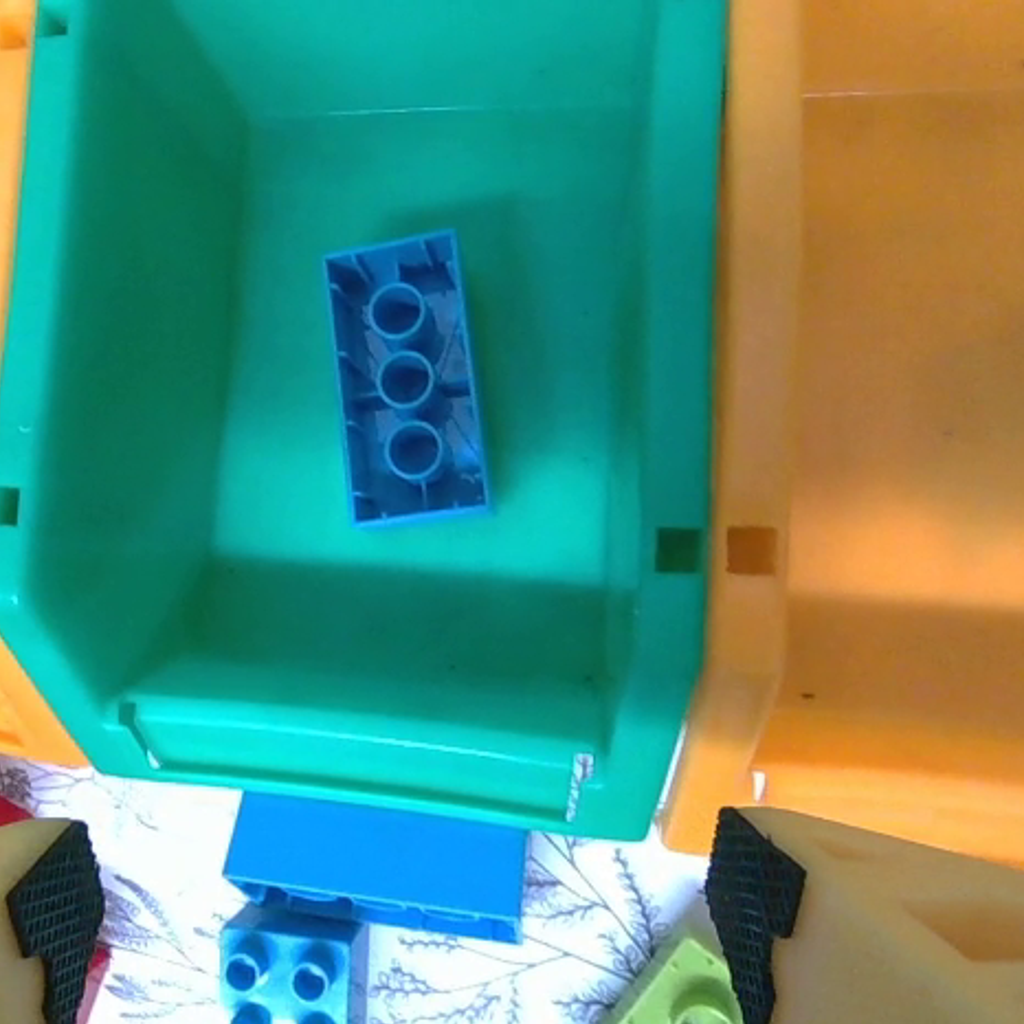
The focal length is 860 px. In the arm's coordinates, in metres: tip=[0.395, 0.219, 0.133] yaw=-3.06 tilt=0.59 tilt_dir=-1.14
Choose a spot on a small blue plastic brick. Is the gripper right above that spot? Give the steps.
Small blue plastic brick: pixel (414, 440)
Going straight down, the gripper lands at: (485, 755)
Error right in the image ≈ -0.016 m
Error up in the image ≈ 0.066 m
Image right, in the arm's axes = (cos(yaw), sin(yaw)) = (cos(-3.06), sin(-3.06)) = (-0.997, -0.082)
Image up, in the arm's axes = (-sin(yaw), cos(yaw)) = (0.082, -0.997)
Move = error right × image right + error up × image up = -0.016 × (-0.997, -0.082) + 0.066 × (0.082, -0.997) = (0.021, -0.064) m
New position = tip + move = (0.395, 0.219) + (0.021, -0.064) = (0.416, 0.155) m
Distance to move = √(0.021² + (-0.064)²) = 0.067 m
Lined up (within 0.02 m)? 0.067 ≥ 0.02, so no
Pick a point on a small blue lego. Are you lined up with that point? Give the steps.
Small blue lego: pixel (291, 967)
Going straight down, the gripper lands at: (485, 755)
Error right in the image ≈ -0.048 m
Error up in the image ≈ -0.052 m
Image right, in the arm's axes = (cos(yaw), sin(yaw)) = (cos(-3.06), sin(-3.06)) = (-0.997, -0.082)
Image up, in the arm's axes = (-sin(yaw), cos(yaw)) = (0.082, -0.997)
Move = error right × image right + error up × image up = -0.048 × (-0.997, -0.082) + (-0.052) × (0.082, -0.997) = (0.044, 0.056) m
New position = tip + move = (0.395, 0.219) + (0.044, 0.056) = (0.439, 0.275) m
Distance to move = √(0.044² + 0.056²) = 0.071 m
Lined up (within 0.02 m)? 0.071 ≥ 0.02, so no
